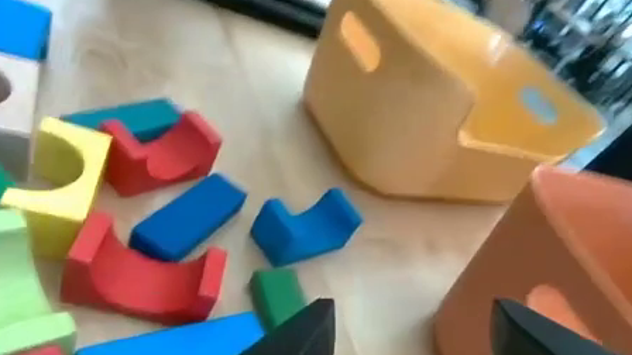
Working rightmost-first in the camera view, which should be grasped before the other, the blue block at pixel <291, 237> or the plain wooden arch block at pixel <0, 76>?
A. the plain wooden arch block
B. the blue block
B
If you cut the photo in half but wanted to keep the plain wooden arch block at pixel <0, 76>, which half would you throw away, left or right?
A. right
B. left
A
